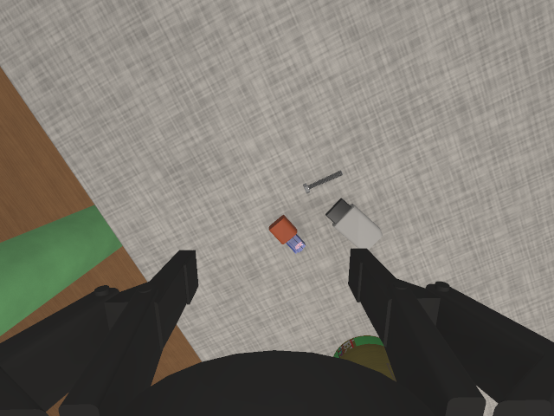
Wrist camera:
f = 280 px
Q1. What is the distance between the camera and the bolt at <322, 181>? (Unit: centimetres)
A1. 23.7 cm

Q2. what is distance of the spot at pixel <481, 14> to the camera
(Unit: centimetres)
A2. 20.9 cm

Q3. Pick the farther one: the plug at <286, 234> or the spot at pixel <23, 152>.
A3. the spot at pixel <23, 152>

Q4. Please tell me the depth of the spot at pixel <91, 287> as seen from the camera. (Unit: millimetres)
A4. 1105 mm

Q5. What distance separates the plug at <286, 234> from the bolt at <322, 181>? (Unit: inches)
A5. 2.1 in

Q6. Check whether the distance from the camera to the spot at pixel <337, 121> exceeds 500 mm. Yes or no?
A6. no

